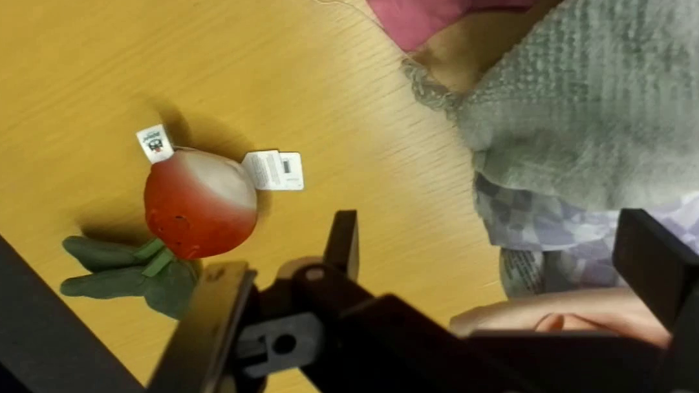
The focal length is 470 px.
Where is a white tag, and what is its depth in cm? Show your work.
Location: (154, 139)
Endpoints: (148, 128), (164, 160)
Size in pixels = sqrt((164 - 148)^2 + (160 - 128)^2) = 36 px
Physical size ≈ 2.5 cm
Depth = focal length * physical size / size in pixels = 470 * 2.5 / 36 = 32.6 cm
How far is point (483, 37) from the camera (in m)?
0.329
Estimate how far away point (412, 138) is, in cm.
36.3
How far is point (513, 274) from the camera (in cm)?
22.3
